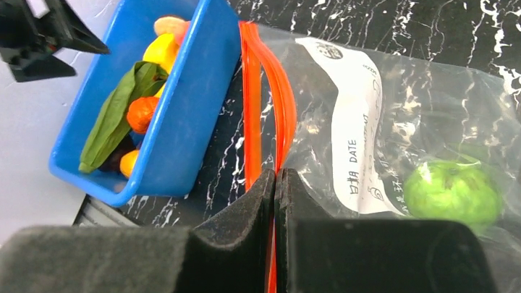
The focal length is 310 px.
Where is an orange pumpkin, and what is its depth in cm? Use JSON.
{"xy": [141, 110], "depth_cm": 55.3}
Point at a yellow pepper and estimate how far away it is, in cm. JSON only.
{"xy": [162, 50], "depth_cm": 60.6}
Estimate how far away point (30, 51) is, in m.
0.406
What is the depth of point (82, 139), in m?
0.602
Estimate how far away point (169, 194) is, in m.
0.495
